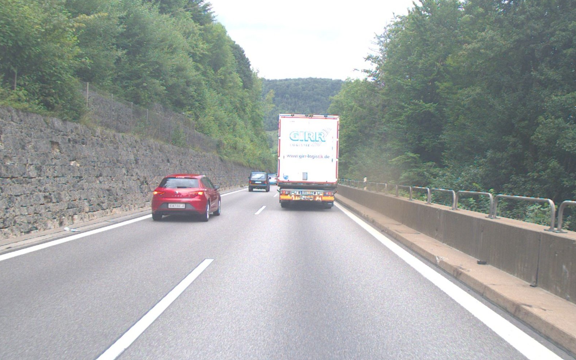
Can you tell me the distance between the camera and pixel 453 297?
24.4 feet

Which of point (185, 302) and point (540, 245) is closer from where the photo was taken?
point (185, 302)

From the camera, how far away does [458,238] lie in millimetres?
11658

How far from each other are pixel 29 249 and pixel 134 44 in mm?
18636

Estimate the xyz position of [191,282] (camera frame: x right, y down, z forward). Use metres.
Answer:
(-1.36, 1.37, 8.32)

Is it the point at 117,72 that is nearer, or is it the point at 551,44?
the point at 551,44

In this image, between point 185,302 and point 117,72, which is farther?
point 117,72

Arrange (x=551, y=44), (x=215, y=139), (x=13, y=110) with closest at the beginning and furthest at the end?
(x=13, y=110), (x=551, y=44), (x=215, y=139)

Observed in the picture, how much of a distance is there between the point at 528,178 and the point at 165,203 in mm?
14429

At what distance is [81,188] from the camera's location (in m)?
17.3

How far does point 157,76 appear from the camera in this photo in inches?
1306

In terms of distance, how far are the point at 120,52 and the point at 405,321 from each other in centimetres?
2037

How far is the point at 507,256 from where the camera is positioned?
29.0 ft

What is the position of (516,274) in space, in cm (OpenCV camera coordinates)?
(334, 132, 844)

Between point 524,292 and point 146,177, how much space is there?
1988 centimetres

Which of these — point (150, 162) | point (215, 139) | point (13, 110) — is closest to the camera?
point (13, 110)

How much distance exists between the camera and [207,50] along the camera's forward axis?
76.0m

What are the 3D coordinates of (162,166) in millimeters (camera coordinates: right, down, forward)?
(-5989, -591, 28367)

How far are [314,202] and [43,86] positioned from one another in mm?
12904

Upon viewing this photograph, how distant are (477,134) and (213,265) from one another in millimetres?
23020

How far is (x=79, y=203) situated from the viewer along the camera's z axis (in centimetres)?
1682

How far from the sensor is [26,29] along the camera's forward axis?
49.0 feet

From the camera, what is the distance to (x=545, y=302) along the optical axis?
21.2ft
